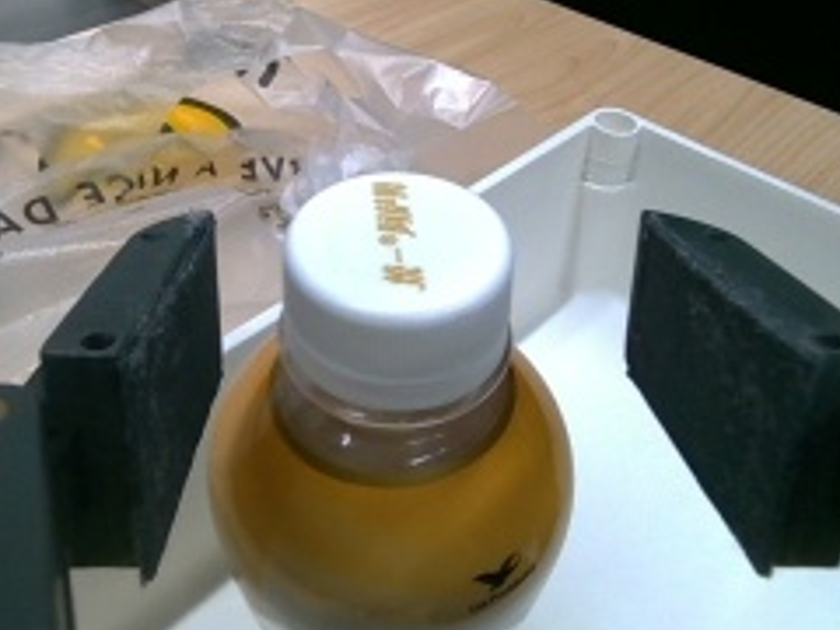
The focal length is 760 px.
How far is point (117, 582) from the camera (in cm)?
20.1
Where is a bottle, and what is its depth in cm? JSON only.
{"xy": [390, 460], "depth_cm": 10.2}
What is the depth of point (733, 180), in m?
0.267
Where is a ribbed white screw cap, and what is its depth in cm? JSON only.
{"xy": [393, 320], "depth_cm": 8.9}
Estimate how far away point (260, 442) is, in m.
0.091
